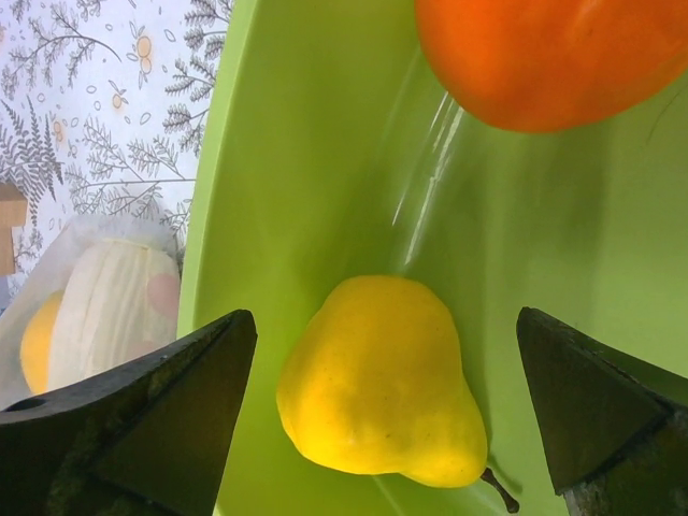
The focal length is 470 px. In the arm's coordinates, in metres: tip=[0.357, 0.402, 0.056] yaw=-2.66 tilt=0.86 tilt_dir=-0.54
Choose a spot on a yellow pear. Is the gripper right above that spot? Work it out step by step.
Yellow pear: at (381, 376)
Where the gripper would land: (385, 320)
Error right in the picture ≈ 0.006 m
Error up in the picture ≈ -0.013 m
Picture right, in the arm's axes = (cos(yaw), sin(yaw)) = (cos(-2.66), sin(-2.66)) = (-0.886, -0.463)
Picture up, in the arm's axes = (-sin(yaw), cos(yaw)) = (0.463, -0.886)
Move = error right × picture right + error up × picture up = 0.006 × (-0.886, -0.463) + (-0.013) × (0.463, -0.886) = (-0.011, 0.009) m
Target = tip + move = (0.357, 0.402) + (-0.011, 0.009) = (0.346, 0.411) m
Length of the move = √((-0.011)² + 0.009²) = 0.014 m
Lined up (within 0.02 m)? 0.014 < 0.02, so yes
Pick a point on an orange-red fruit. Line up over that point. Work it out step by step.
Orange-red fruit: at (562, 55)
Where the gripper would land: (385, 320)
Error right in the picture ≈ 0.052 m
Error up in the picture ≈ 0.072 m
Picture right, in the arm's axes = (cos(yaw), sin(yaw)) = (cos(-2.66), sin(-2.66)) = (-0.886, -0.463)
Picture up, in the arm's axes = (-sin(yaw), cos(yaw)) = (0.463, -0.886)
Move = error right × picture right + error up × picture up = 0.052 × (-0.886, -0.463) + 0.072 × (0.463, -0.886) = (-0.013, -0.088) m
Target = tip + move = (0.357, 0.402) + (-0.013, -0.088) = (0.344, 0.314) m
Length of the move = √((-0.013)² + (-0.088)²) = 0.089 m
Lined up to begin with (within 0.02 m)? 0.089 ≥ 0.02, so no
